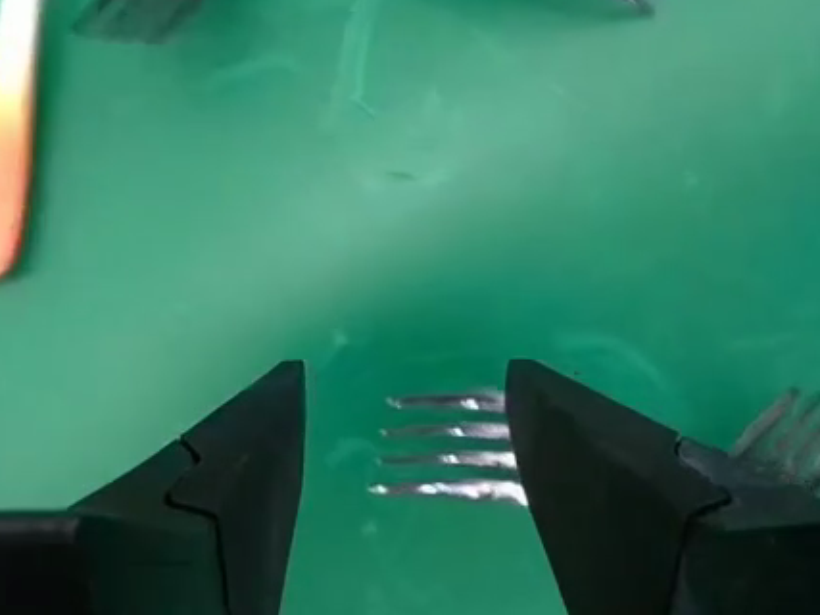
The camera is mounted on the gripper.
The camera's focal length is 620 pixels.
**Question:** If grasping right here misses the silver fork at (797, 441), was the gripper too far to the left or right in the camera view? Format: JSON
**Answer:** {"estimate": "left"}

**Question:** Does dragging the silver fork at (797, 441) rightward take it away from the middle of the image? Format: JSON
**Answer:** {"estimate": "yes"}

